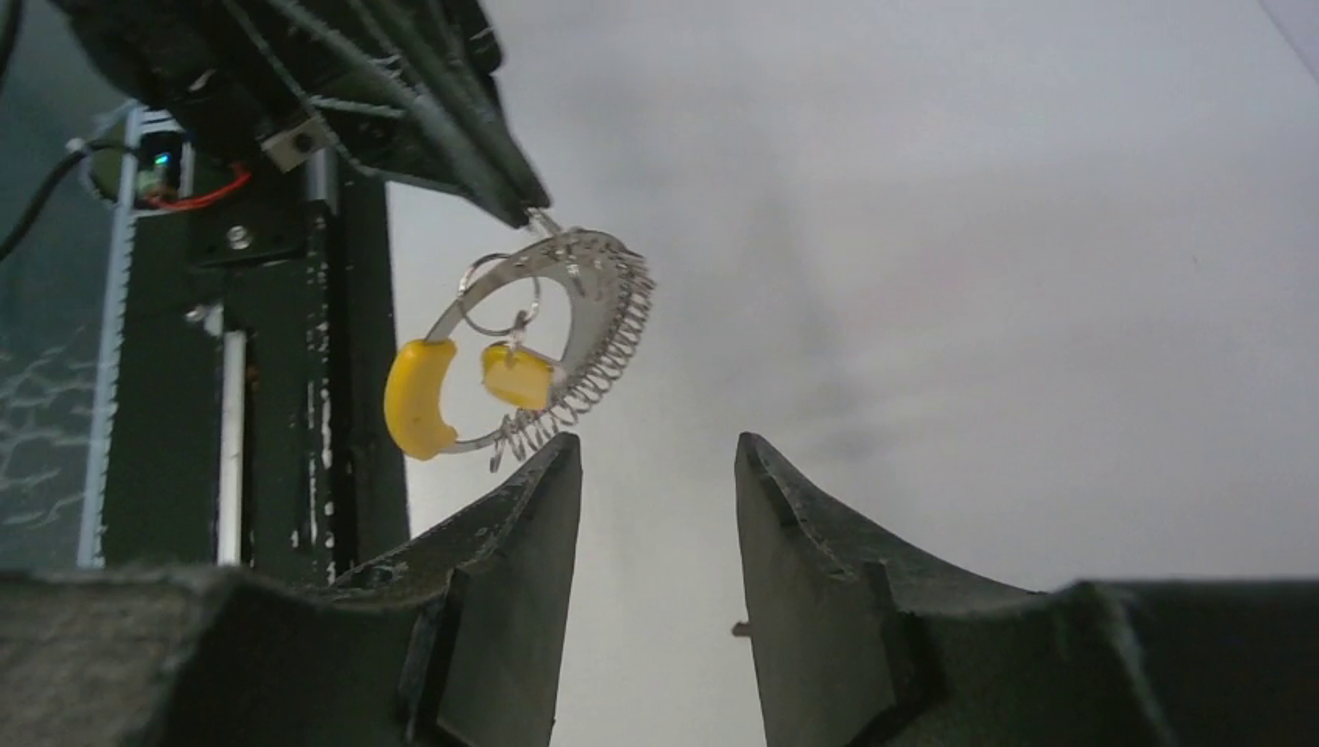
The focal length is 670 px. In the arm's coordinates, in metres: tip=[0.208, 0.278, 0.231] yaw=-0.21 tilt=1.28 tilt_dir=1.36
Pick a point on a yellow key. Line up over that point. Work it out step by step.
Yellow key: pixel (517, 374)
Going straight down, the gripper lands at: (656, 567)
Gap right in the picture ~ -0.043 m
Gap up in the picture ~ 0.038 m
Picture right, in the arm's axes = (cos(yaw), sin(yaw)) = (cos(-0.21), sin(-0.21)) = (0.978, -0.208)
Picture up, in the arm's axes = (-sin(yaw), cos(yaw)) = (0.208, 0.978)
Move = gap right * picture right + gap up * picture up = -0.043 * (0.978, -0.208) + 0.038 * (0.208, 0.978) = (-0.034, 0.046) m
Target = tip + move = (0.208, 0.278) + (-0.034, 0.046) = (0.174, 0.324) m
Length of the move = sqrt((-0.034)**2 + 0.046**2) = 0.057 m
Lined up already (within 0.02 m)? 0.057 >= 0.02, so no
